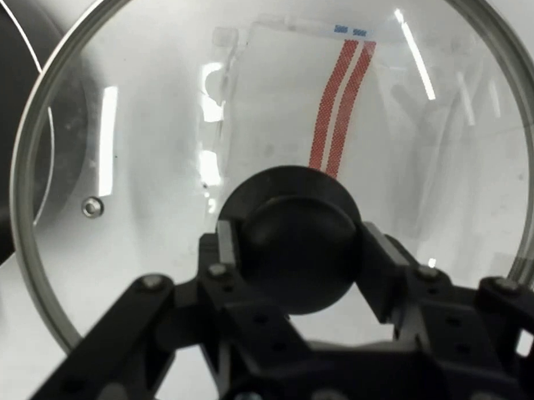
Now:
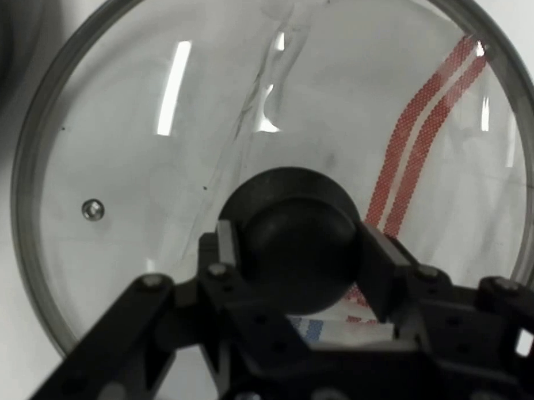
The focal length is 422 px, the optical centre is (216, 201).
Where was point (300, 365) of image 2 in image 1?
on the gripper
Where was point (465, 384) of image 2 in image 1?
on the gripper
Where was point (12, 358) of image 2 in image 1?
[123, 283]
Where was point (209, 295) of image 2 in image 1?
on the gripper
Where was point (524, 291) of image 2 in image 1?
on the gripper
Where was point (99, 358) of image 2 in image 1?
on the gripper
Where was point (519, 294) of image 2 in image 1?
on the gripper
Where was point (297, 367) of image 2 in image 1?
on the gripper
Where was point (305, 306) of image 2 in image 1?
on the gripper
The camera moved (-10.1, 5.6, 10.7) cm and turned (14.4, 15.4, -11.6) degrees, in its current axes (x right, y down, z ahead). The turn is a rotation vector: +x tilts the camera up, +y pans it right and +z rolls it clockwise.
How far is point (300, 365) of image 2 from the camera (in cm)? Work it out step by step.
Match in image 1: it moves with the camera, so can't triangulate
Estimated depth ≈ 8.2 cm
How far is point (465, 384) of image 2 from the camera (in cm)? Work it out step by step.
Match in image 1: it moves with the camera, so can't triangulate
Estimated depth ≈ 7.6 cm
